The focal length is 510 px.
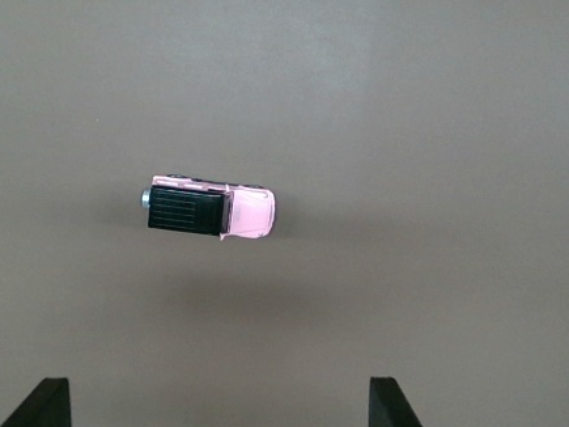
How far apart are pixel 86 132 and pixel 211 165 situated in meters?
0.132

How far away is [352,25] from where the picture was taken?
1.630 ft

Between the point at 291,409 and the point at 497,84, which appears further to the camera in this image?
the point at 291,409

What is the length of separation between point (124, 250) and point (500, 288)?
0.403 m

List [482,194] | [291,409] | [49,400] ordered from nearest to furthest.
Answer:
1. [49,400]
2. [482,194]
3. [291,409]

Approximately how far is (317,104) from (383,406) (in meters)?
0.408

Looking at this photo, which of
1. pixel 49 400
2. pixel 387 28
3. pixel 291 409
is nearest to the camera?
pixel 49 400

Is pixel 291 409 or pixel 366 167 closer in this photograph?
pixel 366 167

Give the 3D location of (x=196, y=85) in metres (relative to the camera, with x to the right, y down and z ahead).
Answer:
(-0.089, -0.128, 0.502)

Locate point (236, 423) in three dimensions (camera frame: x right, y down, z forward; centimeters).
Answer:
(-5.5, 23.6, 57.6)

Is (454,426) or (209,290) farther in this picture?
(454,426)

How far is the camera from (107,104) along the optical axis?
19.73 inches

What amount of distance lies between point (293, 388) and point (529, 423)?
0.267m

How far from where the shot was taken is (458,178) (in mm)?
532

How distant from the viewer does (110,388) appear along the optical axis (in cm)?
56.1

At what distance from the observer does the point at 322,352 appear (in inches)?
22.18

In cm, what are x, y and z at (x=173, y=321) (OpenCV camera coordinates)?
(-12.2, 11.7, 54.9)

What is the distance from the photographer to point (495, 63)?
511mm

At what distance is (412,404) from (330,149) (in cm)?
29.8

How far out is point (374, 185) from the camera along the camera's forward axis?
530mm

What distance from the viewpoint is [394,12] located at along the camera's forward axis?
1.629ft

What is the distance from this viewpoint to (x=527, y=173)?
1.753 ft

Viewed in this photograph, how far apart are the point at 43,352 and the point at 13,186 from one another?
0.614ft
